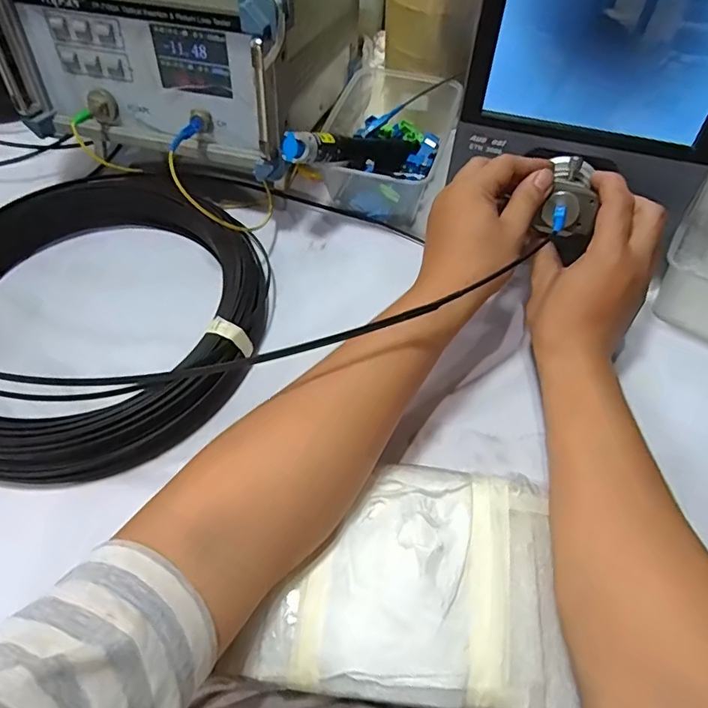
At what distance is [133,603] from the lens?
236mm

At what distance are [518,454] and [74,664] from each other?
1.037 feet

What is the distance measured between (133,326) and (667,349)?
0.488m

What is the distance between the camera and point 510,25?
1.250ft

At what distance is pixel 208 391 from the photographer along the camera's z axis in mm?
404

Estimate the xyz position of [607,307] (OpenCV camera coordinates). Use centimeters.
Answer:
(18.4, -3.3, 36.7)

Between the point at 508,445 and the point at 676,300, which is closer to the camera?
the point at 508,445

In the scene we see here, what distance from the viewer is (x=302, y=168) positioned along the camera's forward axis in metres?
0.570

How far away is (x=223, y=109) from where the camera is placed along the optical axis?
47.4 centimetres

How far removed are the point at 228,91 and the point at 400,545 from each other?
40.6 centimetres

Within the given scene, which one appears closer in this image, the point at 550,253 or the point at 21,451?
the point at 21,451

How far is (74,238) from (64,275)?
4.6cm

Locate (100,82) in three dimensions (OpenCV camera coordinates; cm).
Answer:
(-24.3, -25.9, 48.6)

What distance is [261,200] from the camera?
1.820 ft

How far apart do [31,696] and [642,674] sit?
0.276 metres

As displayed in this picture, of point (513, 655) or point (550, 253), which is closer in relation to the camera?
point (513, 655)

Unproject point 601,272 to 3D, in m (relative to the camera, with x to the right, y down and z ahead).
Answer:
(0.178, -0.058, 0.364)

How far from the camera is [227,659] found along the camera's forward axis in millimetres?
314

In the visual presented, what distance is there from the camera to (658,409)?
418mm

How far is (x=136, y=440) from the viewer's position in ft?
1.262

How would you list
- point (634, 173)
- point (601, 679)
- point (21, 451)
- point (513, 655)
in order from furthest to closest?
point (634, 173), point (21, 451), point (513, 655), point (601, 679)

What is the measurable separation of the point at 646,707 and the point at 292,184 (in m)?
0.528

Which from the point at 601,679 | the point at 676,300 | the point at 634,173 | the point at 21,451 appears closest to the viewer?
the point at 601,679
